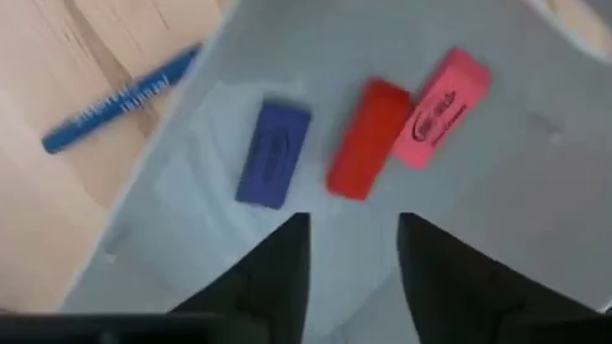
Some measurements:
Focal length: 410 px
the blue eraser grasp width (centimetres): 2
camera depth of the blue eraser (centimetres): 17
